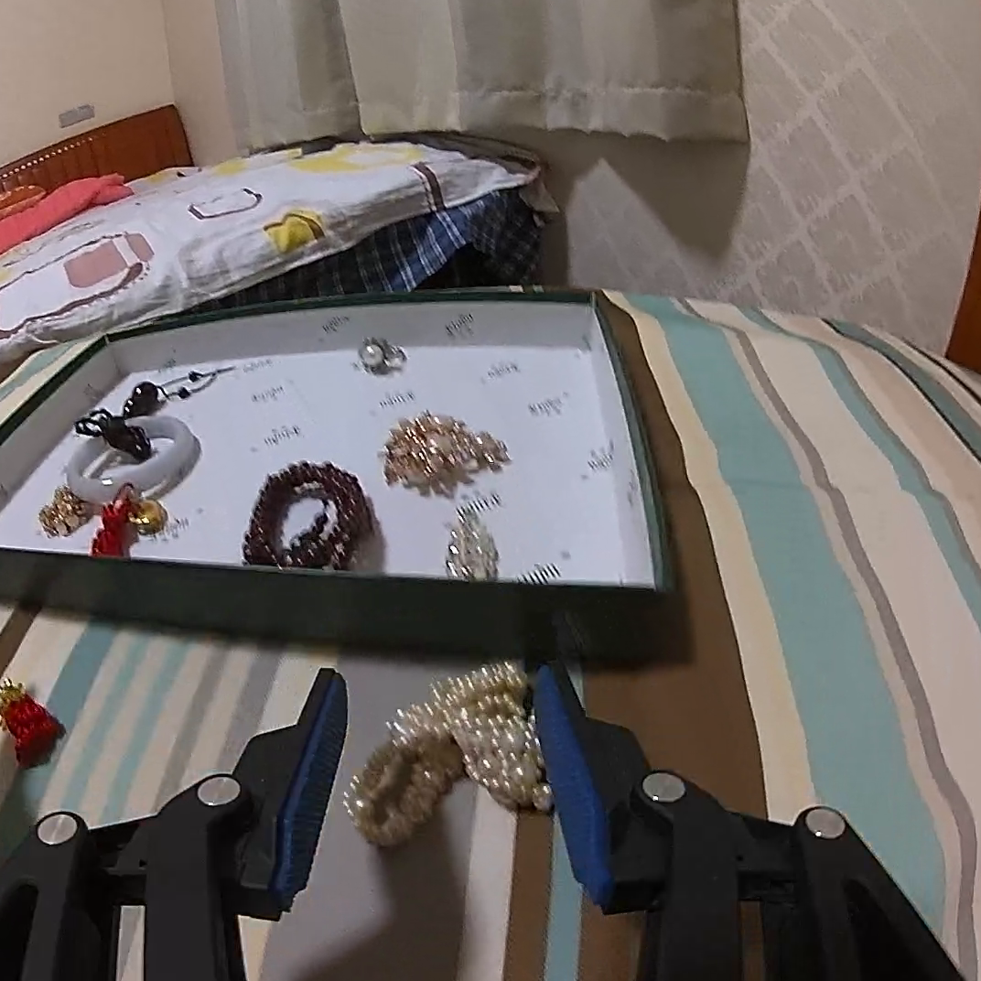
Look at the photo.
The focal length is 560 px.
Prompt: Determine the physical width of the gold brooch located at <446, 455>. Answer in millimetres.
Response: About 47 millimetres

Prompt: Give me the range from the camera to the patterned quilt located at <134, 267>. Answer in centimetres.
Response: About 61.0 centimetres

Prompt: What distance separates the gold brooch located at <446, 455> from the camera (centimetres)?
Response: About 22.0 centimetres

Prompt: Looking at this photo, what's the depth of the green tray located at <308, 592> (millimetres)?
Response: About 150 millimetres

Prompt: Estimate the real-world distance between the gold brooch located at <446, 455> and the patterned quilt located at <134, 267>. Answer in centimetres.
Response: About 66.1 centimetres

